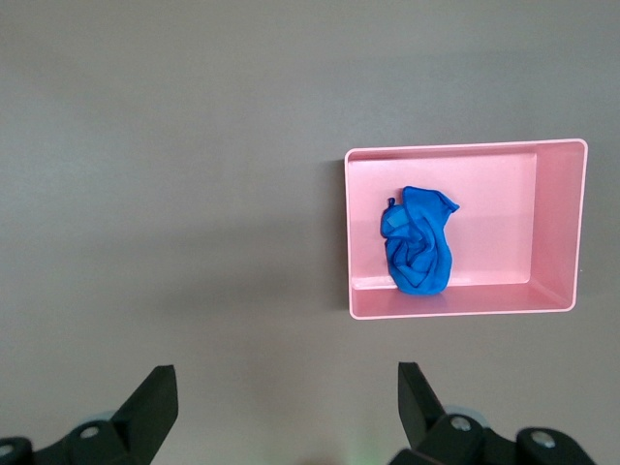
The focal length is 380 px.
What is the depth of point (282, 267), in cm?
62.7
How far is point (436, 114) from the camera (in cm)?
57.7
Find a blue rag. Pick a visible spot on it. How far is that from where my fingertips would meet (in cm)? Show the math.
Where the fingertips would meet: pixel (287, 370), depth ≈ 16.4 cm
Blue rag: pixel (412, 225), depth ≈ 58.7 cm
Forward = object depth − fingertip depth = 58.7 − 16.4 = 42.3 cm
Right of the fingertips ≈ 16.7 cm
Down from the fingertips ≈ -7.4 cm
Straight-line distance = √(forward² + right² + down²) = √(42.3² + 16.7² + (-7.4)²) = 46.1 cm
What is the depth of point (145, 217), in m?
0.619
